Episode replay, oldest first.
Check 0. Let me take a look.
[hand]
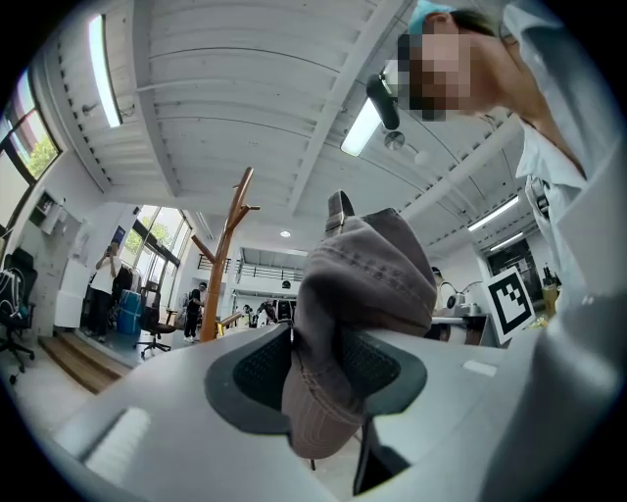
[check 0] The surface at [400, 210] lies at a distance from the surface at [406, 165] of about 1.01 m.
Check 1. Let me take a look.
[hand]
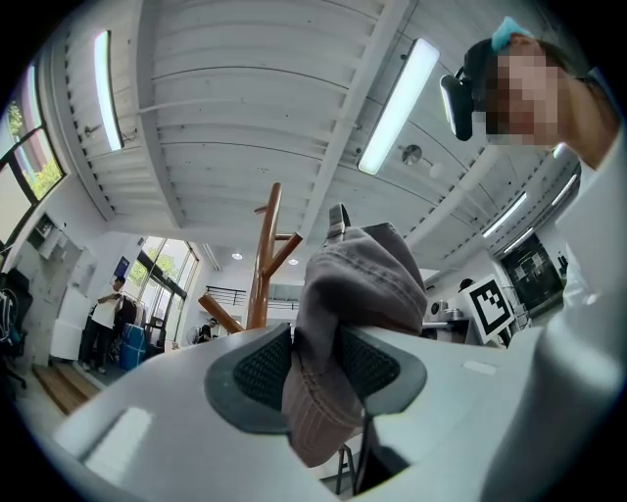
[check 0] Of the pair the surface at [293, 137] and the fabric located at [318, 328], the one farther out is the surface at [293, 137].
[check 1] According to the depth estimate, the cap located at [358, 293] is 0.09 m from the camera.
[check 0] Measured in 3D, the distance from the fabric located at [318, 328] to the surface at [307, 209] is 2.53 m.
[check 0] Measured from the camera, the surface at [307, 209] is 2.51 m away.
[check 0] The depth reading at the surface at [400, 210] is 2.47 m.
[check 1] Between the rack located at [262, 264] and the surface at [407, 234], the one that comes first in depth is the rack located at [262, 264].
